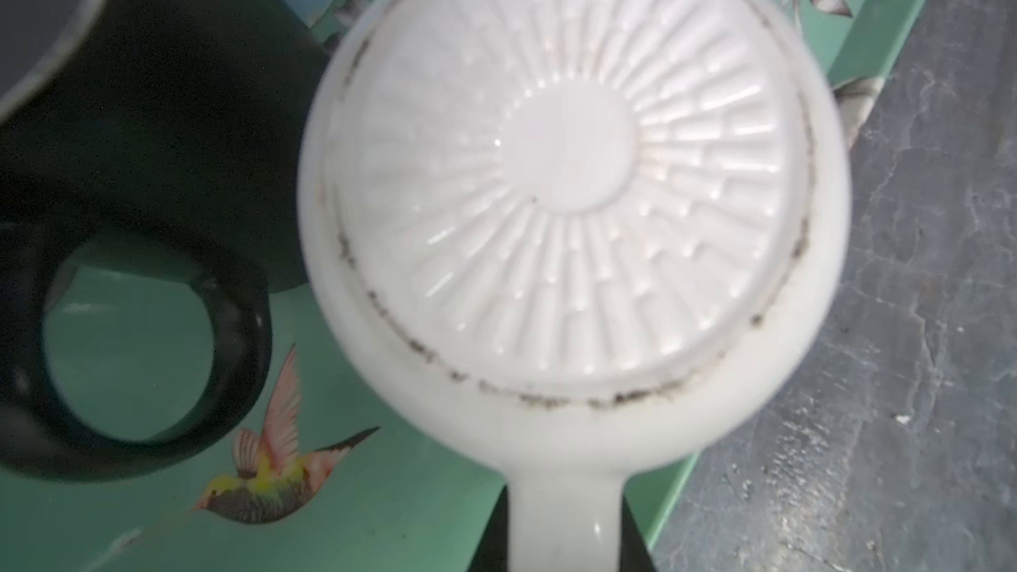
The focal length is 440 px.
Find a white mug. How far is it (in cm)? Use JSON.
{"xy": [573, 187], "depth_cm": 6.9}
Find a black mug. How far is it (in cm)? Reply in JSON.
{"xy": [126, 63], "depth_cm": 6.7}
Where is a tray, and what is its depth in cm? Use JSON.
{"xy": [356, 569], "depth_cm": 13.8}
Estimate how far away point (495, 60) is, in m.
0.073
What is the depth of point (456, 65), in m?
0.072
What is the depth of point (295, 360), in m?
0.149
